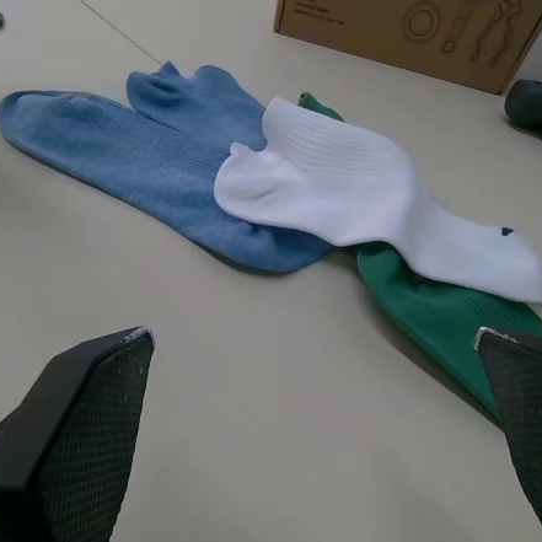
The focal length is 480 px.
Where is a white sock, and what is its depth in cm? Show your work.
Position in the image: (328, 178)
Edges: (231, 149), (534, 250)
Apparent size = √((534 - 231)² + (250 - 149)²) = 319 px
Physical size ≈ 17.8 cm
Distance = focal length × physical size / apparent size = 480 × 17.8 / 319 = 26.8 cm
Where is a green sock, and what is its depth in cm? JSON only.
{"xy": [440, 314], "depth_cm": 21.5}
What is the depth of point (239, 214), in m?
0.244
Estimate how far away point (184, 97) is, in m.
0.326
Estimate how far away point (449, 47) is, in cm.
48.8
